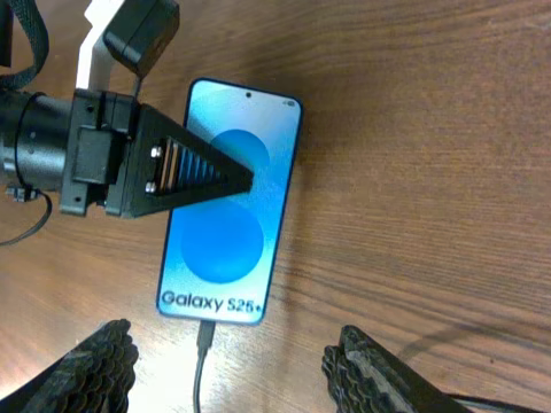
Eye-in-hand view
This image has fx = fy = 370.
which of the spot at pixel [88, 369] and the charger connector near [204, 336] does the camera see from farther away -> It would be the charger connector near [204, 336].
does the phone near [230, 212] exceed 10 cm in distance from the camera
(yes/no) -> yes
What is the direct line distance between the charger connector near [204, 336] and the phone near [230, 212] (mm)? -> Just about 90 mm.
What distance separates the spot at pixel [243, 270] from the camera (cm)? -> Roughly 24.3 cm.
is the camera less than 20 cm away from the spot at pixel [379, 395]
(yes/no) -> yes
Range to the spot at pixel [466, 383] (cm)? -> Estimated at 20.5 cm.
